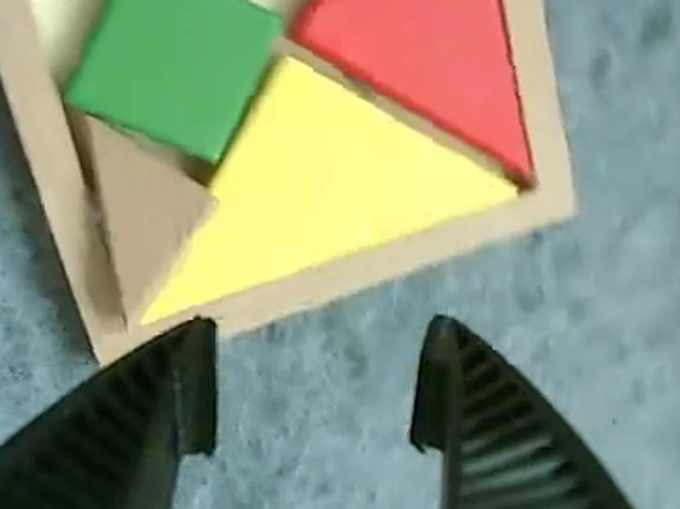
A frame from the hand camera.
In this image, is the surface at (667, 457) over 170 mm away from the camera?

yes

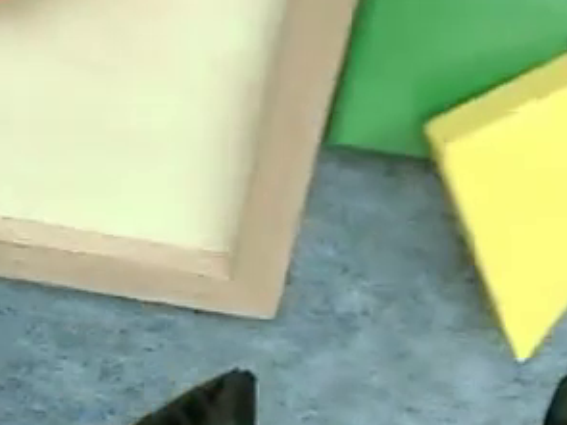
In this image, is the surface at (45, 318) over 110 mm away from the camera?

yes

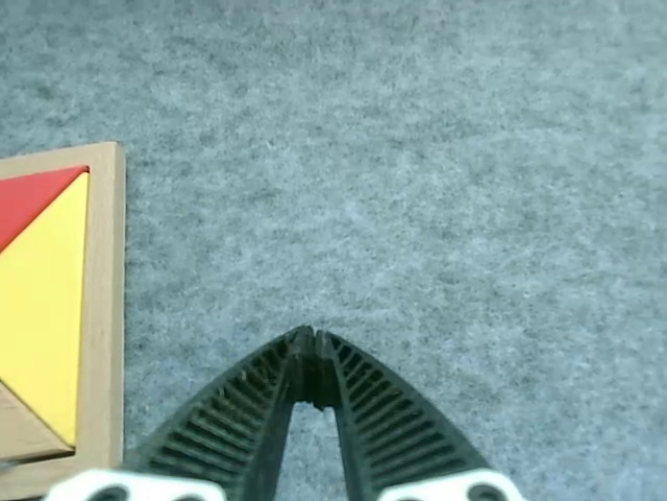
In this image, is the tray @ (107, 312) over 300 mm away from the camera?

no

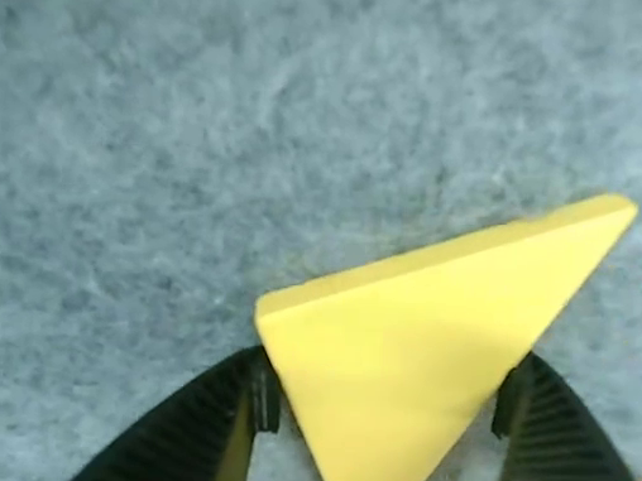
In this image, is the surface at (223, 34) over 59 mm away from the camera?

yes

